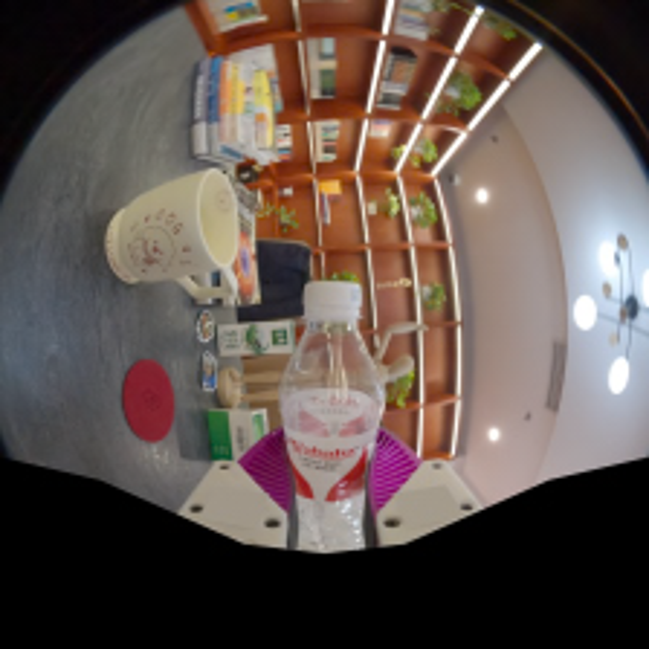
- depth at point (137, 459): 0.5 feet
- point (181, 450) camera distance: 0.8 feet
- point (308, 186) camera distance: 7.7 feet
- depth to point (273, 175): 7.1 feet
